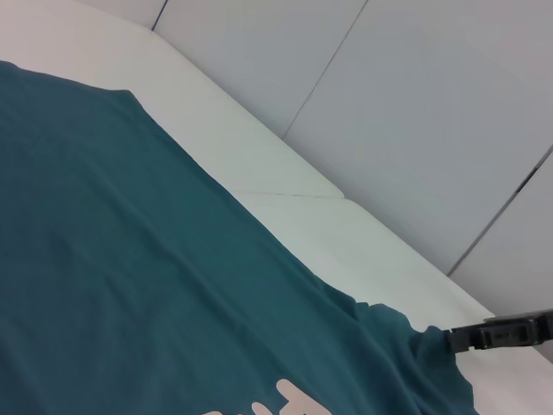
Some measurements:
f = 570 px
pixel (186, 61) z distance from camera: 115 cm
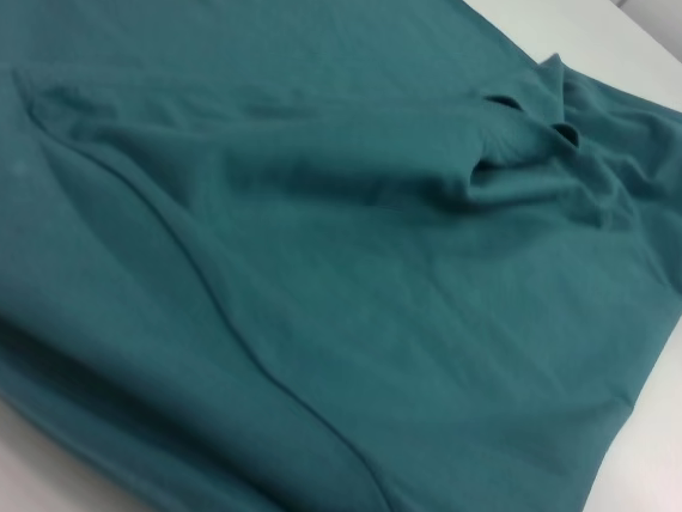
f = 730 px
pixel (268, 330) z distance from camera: 26 cm
